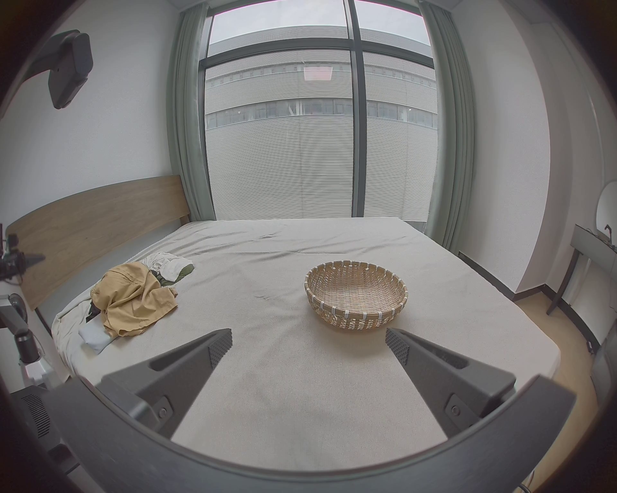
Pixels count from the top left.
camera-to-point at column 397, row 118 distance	1.08 m
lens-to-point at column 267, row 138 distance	1.28 m
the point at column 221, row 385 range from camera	0.25 m
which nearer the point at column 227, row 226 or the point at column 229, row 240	the point at column 229, row 240
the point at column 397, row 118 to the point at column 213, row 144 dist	1.66 m
